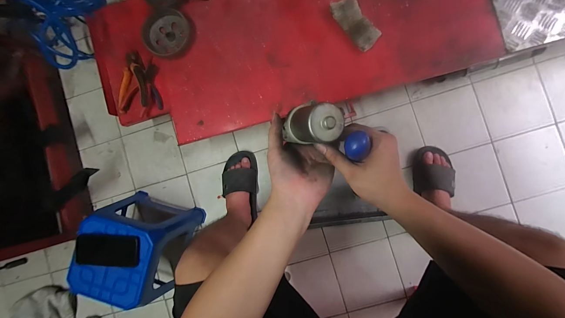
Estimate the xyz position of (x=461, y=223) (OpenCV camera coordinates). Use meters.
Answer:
(0.219, 0.079, 0.323)

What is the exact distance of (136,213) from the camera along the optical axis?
0.985 meters

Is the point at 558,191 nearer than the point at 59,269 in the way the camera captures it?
Yes

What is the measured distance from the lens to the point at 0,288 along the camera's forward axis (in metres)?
1.070

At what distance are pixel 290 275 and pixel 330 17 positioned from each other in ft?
2.641

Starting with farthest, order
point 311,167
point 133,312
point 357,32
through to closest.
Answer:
1. point 133,312
2. point 357,32
3. point 311,167

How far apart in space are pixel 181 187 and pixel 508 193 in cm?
110.4

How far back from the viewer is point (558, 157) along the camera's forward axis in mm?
846

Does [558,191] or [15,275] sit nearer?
[558,191]

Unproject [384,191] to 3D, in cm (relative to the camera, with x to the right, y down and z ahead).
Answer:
(12.8, 4.1, 33.0)

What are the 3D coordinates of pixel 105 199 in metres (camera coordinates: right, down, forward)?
(-0.658, 0.150, 0.980)

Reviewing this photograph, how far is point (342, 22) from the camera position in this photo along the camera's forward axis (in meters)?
0.700

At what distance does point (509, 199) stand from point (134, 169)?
4.264 ft

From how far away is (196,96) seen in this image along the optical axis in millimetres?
743

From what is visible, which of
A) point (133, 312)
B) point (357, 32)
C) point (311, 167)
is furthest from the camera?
point (133, 312)

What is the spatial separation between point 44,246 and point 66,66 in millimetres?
595

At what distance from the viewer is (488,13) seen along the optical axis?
68.4 cm

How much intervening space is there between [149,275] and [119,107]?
1.570 feet

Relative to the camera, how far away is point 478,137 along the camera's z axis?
867 millimetres

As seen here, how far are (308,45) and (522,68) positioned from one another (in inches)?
27.05

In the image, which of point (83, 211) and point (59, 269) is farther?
point (59, 269)

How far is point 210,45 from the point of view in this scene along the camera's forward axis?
0.750 meters

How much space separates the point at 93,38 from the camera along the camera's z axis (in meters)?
0.774
